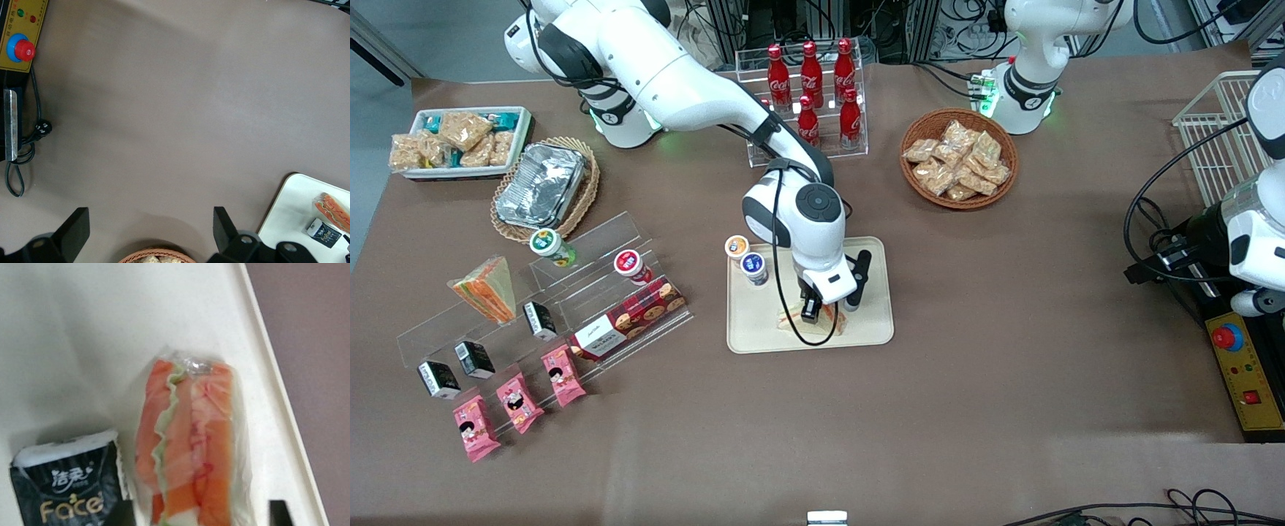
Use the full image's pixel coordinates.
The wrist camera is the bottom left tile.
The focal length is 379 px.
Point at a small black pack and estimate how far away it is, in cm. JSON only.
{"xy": [72, 492], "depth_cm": 20.1}
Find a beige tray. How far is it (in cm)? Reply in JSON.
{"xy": [57, 295], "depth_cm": 21.4}
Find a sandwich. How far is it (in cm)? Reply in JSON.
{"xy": [189, 463], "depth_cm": 17.9}
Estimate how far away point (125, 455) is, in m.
0.231
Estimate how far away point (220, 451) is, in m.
0.183
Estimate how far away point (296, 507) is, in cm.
25.7
